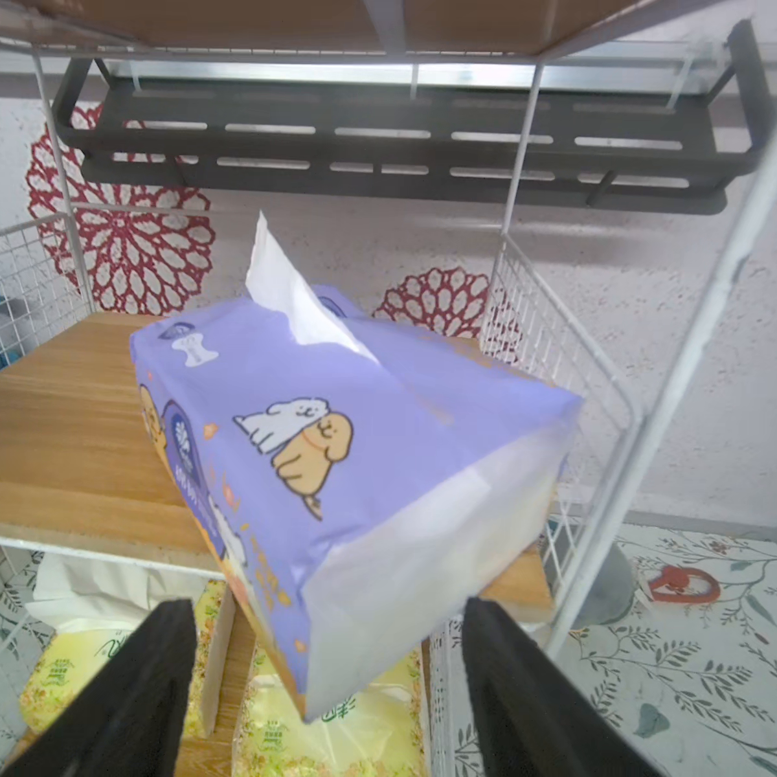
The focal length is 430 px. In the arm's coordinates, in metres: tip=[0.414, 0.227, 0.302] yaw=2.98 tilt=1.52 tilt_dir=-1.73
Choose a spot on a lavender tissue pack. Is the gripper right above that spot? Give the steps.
Lavender tissue pack: pixel (364, 457)
Going straight down, the gripper lands at: (329, 648)
Error right in the picture ≈ 0.009 m
Error up in the picture ≈ 0.037 m
Picture right, in the arm's axes = (cos(yaw), sin(yaw)) = (cos(2.98), sin(2.98)) = (-0.987, 0.161)
Picture up, in the arm's axes = (-sin(yaw), cos(yaw)) = (-0.161, -0.987)
Move = error right * picture right + error up * picture up = 0.009 * (-0.987, 0.161) + 0.037 * (-0.161, -0.987) = (-0.015, -0.035) m
Goal = tip + move = (0.414, 0.227) + (-0.015, -0.035) = (0.399, 0.192) m
Distance to move = sqrt((-0.015)^2 + (-0.035)^2) = 0.038 m
Lined up (within 0.02 m)? 0.038 >= 0.02, so no
